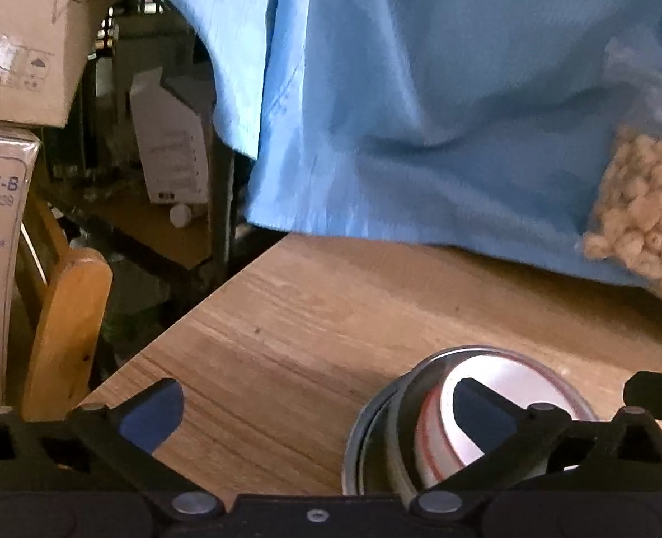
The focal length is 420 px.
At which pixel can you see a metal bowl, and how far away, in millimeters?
(403, 432), 187 millimeters

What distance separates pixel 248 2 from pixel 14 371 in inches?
14.09

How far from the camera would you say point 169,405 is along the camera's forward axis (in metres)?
0.12

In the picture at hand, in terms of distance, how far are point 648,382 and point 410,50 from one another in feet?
1.12

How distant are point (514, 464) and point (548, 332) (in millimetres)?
321

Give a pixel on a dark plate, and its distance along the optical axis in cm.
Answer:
[358, 449], 19.2 cm

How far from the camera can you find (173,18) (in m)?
0.50

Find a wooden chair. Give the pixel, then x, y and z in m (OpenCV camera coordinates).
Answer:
[67,321], at (-0.191, 0.037, 0.261)

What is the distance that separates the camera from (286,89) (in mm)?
289

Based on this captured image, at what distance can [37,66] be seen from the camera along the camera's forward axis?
206mm

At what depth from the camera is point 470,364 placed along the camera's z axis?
0.637 feet

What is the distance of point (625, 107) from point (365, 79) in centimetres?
26.7

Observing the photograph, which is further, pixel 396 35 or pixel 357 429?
pixel 396 35

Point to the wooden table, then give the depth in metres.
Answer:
[291, 309], 0.314 metres

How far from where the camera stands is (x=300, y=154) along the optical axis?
37.0cm

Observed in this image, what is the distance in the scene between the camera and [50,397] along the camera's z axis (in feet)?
0.91

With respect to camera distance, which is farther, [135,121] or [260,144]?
[135,121]

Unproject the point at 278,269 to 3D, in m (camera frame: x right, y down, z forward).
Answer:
(-0.044, 0.000, 0.350)

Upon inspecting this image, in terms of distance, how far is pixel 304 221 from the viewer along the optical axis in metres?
0.40

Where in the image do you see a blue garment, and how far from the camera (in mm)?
(454, 64), 348 mm

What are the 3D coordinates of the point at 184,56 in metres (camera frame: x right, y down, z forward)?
(-0.211, -0.312, 0.530)

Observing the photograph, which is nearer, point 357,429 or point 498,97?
point 357,429
